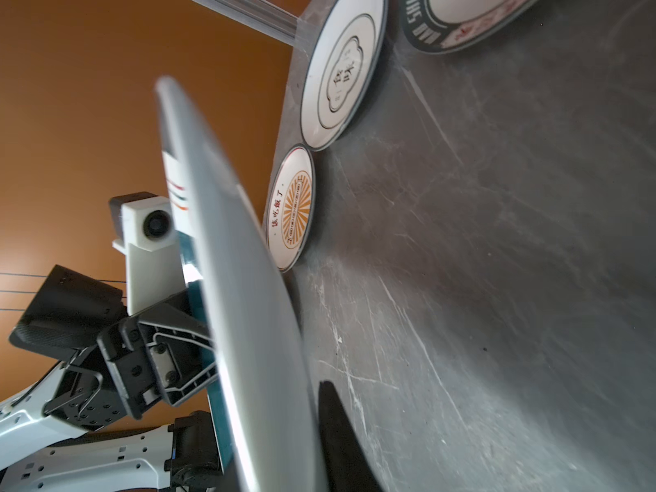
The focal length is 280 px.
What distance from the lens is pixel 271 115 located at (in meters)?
0.669

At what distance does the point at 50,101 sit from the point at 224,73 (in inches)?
13.61

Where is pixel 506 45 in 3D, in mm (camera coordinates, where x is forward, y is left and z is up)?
(195, -118, 125)

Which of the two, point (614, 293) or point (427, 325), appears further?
point (427, 325)

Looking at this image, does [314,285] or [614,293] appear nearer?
[614,293]

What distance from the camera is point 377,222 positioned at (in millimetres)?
287

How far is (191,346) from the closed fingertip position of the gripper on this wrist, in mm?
128

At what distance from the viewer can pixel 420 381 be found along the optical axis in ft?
0.731

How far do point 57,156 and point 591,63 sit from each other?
2.510 feet

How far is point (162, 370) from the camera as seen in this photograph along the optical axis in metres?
0.180

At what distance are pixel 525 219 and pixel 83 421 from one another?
15.42 inches

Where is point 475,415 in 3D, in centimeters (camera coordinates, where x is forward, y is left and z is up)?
(18.6, -9.0, -9.8)

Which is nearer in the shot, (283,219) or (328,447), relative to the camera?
(328,447)

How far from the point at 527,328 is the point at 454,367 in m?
0.053

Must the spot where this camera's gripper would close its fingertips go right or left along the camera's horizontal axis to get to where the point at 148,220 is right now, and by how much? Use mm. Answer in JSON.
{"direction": "left", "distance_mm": 120}

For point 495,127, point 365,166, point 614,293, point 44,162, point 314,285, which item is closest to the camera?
point 614,293

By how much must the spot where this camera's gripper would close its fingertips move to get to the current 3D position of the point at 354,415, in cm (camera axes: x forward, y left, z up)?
(18.8, -3.6, -10.9)

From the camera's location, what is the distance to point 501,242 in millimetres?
184

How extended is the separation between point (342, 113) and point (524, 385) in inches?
12.57

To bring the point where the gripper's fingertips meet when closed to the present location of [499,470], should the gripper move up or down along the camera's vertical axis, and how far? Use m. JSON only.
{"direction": "down", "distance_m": 0.071}

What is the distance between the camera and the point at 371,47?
1.061 ft

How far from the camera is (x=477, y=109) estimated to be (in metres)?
0.208

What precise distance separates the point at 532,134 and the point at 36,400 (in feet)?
1.508

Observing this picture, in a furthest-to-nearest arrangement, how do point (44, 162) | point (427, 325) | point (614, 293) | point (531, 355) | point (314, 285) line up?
1. point (44, 162)
2. point (314, 285)
3. point (427, 325)
4. point (531, 355)
5. point (614, 293)

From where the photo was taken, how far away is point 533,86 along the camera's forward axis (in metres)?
0.179

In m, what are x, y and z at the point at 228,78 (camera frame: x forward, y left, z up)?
(0.607, 0.233, 0.365)

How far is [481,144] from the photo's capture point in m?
0.203
